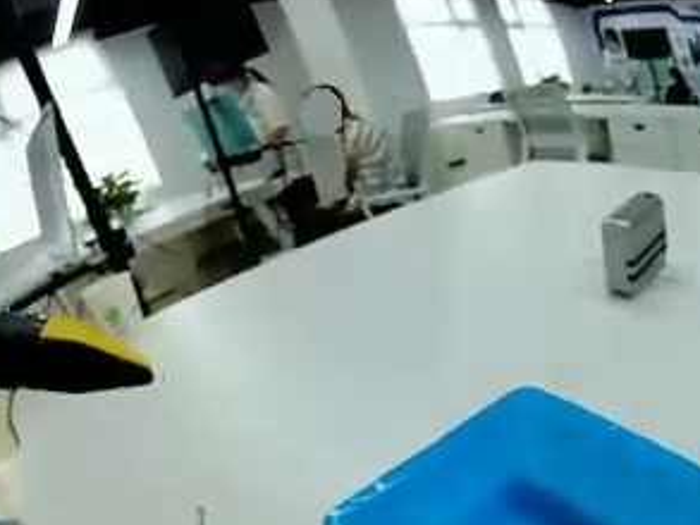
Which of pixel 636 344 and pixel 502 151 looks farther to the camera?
pixel 502 151

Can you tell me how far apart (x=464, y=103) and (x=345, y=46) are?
2279mm

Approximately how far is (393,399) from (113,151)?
425.2cm

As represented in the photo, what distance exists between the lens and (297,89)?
471.5 centimetres

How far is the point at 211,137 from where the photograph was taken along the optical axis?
1.862m

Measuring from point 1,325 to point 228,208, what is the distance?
2.028 metres

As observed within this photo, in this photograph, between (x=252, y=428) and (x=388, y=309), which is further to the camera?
(x=388, y=309)

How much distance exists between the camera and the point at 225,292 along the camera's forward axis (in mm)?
701

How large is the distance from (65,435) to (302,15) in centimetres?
422.0

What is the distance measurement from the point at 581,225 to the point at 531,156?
2540mm

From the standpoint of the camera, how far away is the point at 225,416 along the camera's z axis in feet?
1.188

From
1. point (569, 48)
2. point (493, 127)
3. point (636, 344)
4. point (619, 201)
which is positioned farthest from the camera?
point (569, 48)

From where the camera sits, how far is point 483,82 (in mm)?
5850

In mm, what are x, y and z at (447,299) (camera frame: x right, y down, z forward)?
(94, 32, 480)

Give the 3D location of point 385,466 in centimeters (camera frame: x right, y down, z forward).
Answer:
(2.4, 11.3, 26.9)

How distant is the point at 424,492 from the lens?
19.1 centimetres

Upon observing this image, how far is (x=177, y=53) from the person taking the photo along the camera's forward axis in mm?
1764

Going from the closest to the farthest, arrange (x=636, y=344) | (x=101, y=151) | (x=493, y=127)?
(x=636, y=344) → (x=493, y=127) → (x=101, y=151)

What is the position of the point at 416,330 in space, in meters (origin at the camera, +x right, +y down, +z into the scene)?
(0.058, 0.056, 0.431)

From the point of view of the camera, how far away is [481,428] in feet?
0.680

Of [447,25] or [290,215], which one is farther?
[447,25]

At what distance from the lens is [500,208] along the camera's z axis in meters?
0.785

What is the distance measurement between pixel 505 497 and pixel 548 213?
0.565 metres
